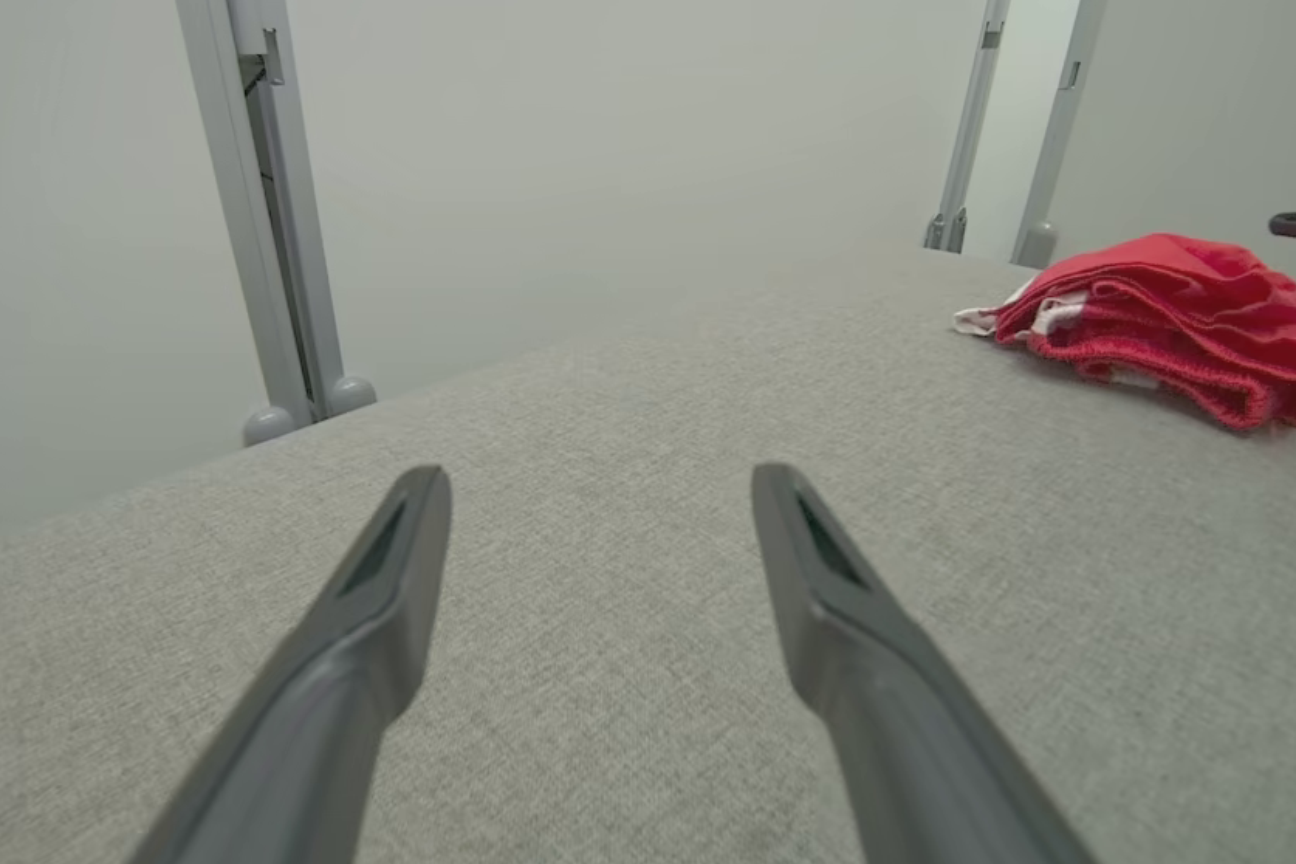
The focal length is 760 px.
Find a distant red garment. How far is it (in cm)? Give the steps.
Pixel: (1191, 321)
Edges: (1159, 387), (1209, 242)
Span in the image = sqrt((1209 - 1159)^2 + (387 - 242)^2) = 153 px
Real span ≈ 6.5 cm
Depth = focal length * real span / span in the image = 760 * 6.5 / 153 = 32.3 cm
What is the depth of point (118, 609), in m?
0.213
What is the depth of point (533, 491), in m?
0.262
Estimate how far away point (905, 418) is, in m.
0.308
